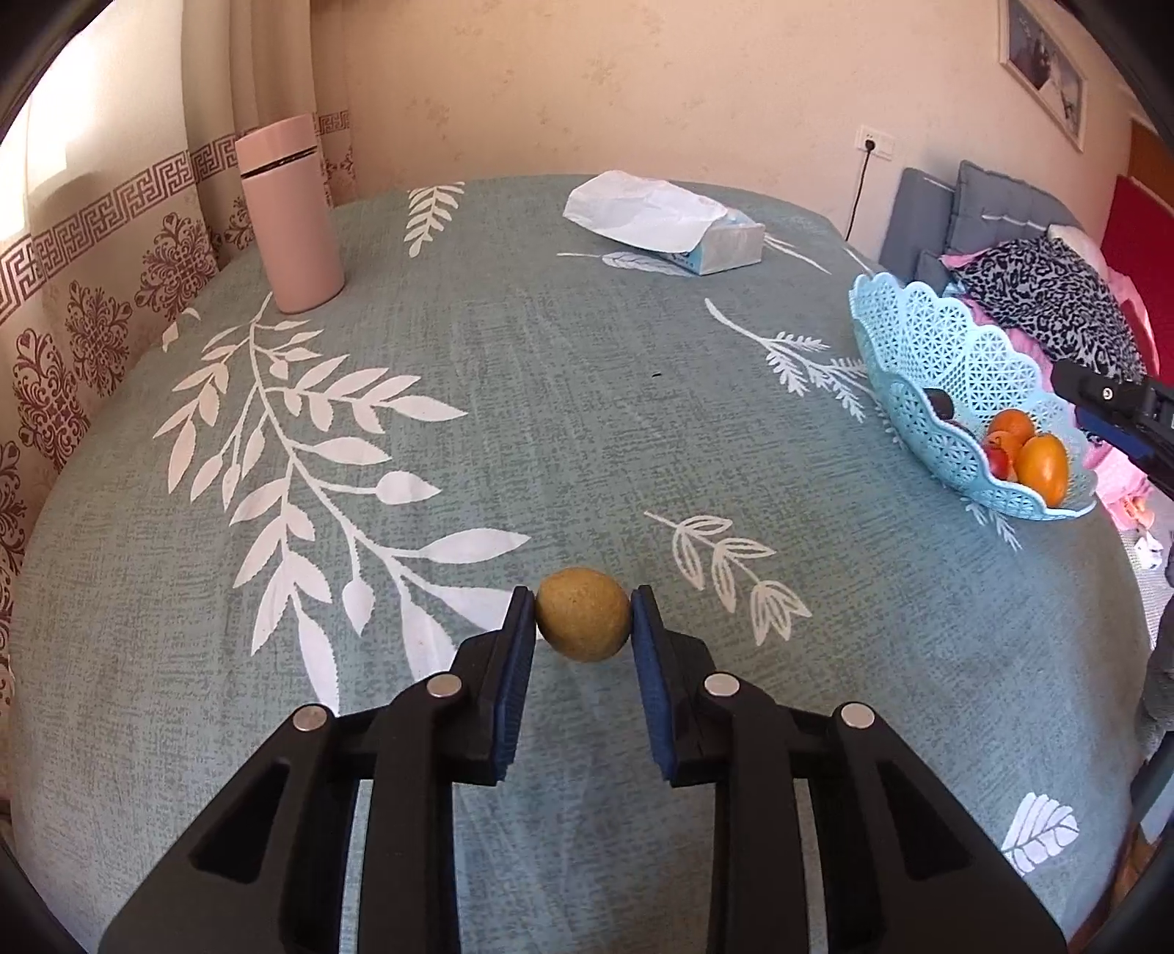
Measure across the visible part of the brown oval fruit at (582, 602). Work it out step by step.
Actual size ≈ 2.6 cm
Opposite edges: (582, 567), (582, 661)
Apparent size = 661 − 567 = 94 px
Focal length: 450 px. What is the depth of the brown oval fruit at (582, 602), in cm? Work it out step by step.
Distance from the camera = focal length × actual size ÷ apparent size = 450 × 2.6 ÷ 94 = 12.4 cm
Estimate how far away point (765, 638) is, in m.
0.148
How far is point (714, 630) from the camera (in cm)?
15.1
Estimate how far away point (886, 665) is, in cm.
13.6
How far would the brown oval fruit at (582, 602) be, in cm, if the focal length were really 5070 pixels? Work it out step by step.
Distance from the camera = focal length × actual size ÷ apparent size = 5070 × 2.6 ÷ 94 = 140.2 cm
